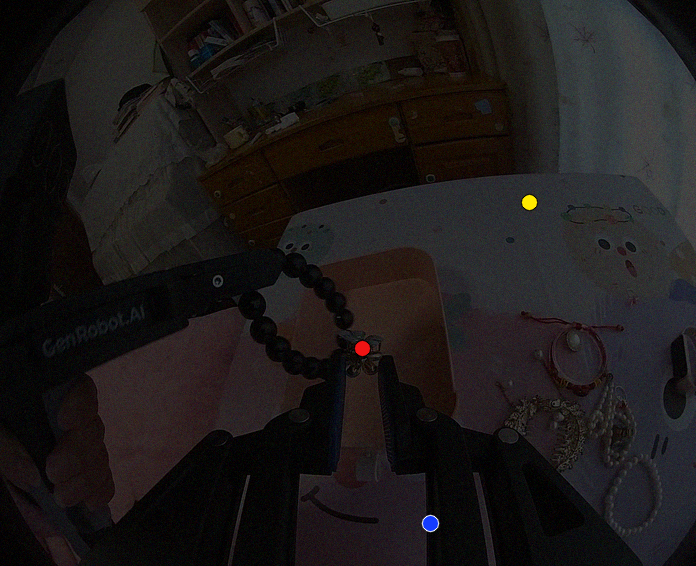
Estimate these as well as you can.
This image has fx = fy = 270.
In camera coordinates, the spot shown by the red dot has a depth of 13.9 cm.
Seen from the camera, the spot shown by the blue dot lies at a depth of 4.3 cm.
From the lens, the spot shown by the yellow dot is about 29.1 cm away.
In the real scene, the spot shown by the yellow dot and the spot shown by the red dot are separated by 31.5 cm, point to point.
